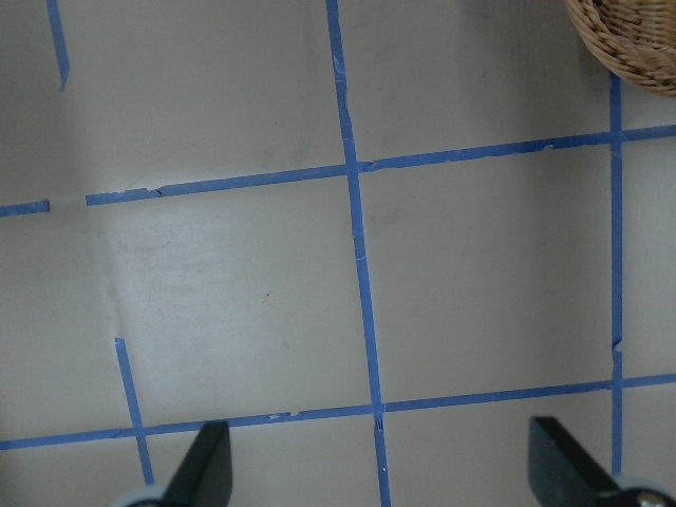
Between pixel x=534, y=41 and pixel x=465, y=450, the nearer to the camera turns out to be pixel x=534, y=41.
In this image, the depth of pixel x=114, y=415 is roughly 49.9 cm.
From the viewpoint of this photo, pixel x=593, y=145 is 43.5 cm away.
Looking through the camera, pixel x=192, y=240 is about 46.0 cm away.
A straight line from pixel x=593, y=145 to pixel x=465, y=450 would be 31.8 cm long.
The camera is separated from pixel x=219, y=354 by 48.2 cm.
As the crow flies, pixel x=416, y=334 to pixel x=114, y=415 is 31.6 cm.
